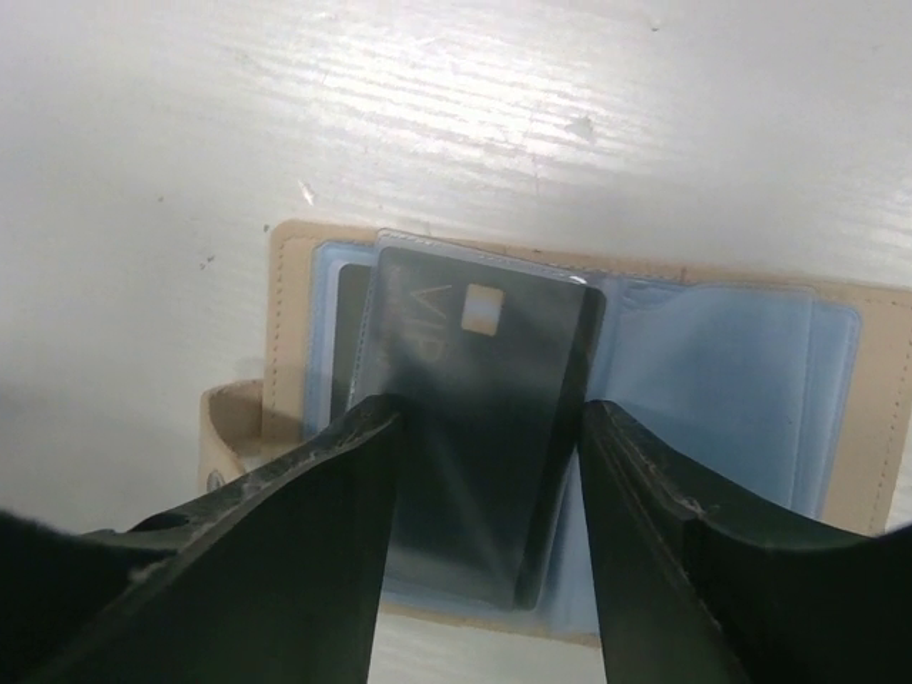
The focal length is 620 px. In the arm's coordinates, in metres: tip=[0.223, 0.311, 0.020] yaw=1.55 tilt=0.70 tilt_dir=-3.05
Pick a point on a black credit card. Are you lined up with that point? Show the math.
Black credit card: at (479, 334)
Going straight down, the gripper lands at: (487, 414)
Gap right in the image ≈ -0.001 m
Gap up in the image ≈ 0.019 m
Image right, in the arm's axes = (cos(yaw), sin(yaw)) = (cos(1.55), sin(1.55)) = (0.021, 1.000)
Image up, in the arm's axes = (-sin(yaw), cos(yaw)) = (-1.000, 0.021)
Move = gap right × image right + gap up × image up = -0.001 × (0.021, 1.000) + 0.019 × (-1.000, 0.021) = (-0.019, -0.001) m
New position = tip + move = (0.223, 0.311) + (-0.019, -0.001) = (0.204, 0.310) m
Length of the move = √((-0.019)² + (-0.001)²) = 0.019 m
Lined up (within 0.02 m)? 0.019 < 0.02, so yes
